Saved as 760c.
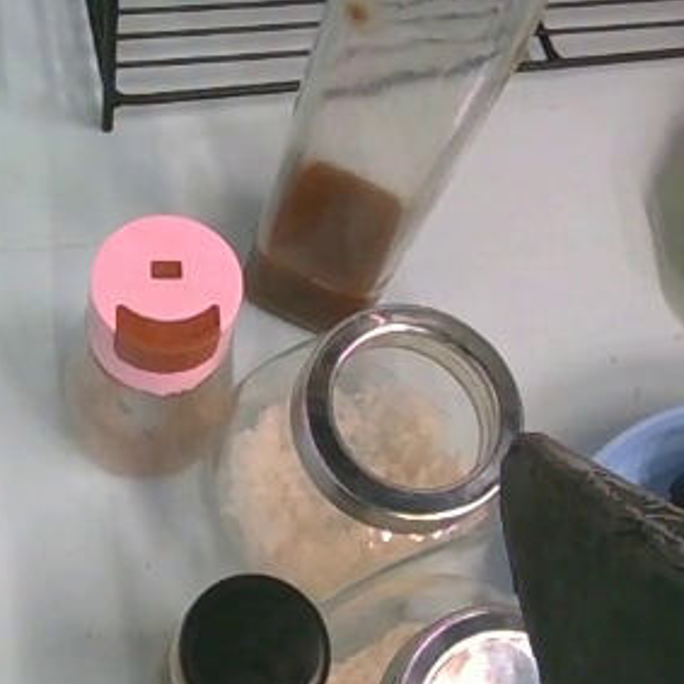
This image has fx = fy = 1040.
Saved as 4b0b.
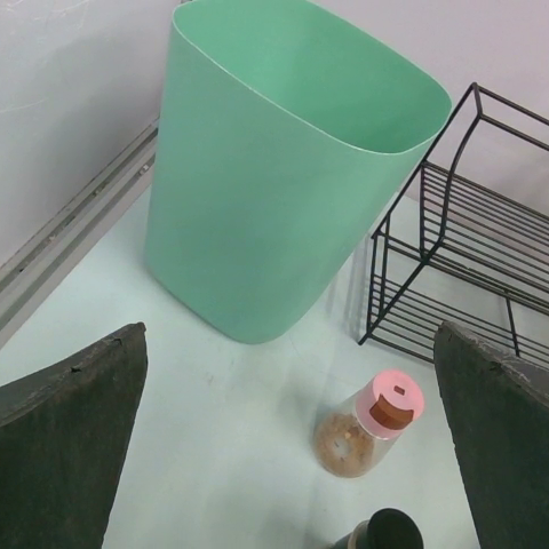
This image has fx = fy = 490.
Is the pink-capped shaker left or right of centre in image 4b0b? right
